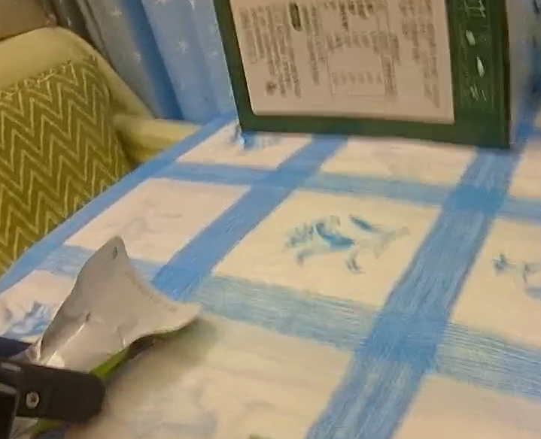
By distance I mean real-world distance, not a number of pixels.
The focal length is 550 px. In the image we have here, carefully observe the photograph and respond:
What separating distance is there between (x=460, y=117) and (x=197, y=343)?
0.703ft

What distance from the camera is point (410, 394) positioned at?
18.3 centimetres

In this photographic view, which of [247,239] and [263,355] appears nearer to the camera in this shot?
[263,355]

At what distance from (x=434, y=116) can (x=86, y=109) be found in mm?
844

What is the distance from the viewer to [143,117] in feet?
3.856

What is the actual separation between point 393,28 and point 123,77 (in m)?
1.038

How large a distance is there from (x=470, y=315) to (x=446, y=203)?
0.090m

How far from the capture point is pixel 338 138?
38.2cm

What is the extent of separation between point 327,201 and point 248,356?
0.390ft

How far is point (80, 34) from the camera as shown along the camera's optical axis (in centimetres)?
124.6

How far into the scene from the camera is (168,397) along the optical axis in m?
0.204

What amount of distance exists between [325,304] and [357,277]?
2.2 centimetres

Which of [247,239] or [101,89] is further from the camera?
[101,89]

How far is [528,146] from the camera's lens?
332 millimetres

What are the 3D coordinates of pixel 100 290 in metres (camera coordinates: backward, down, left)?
(-0.205, 0.025, 0.064)

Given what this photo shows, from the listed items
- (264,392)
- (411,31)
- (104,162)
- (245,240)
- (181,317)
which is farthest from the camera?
(104,162)

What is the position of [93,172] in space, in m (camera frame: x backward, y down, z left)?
(-1.035, -0.097, 0.330)

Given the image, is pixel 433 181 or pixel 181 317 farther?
pixel 433 181

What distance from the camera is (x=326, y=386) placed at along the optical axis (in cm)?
19.4

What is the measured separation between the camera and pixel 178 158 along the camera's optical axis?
1.352ft

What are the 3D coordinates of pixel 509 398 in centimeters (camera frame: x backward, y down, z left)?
(-17.1, 5.7, -8.1)

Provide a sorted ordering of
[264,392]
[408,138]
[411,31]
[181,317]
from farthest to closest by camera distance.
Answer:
[408,138]
[411,31]
[181,317]
[264,392]

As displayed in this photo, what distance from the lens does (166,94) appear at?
48.93 inches
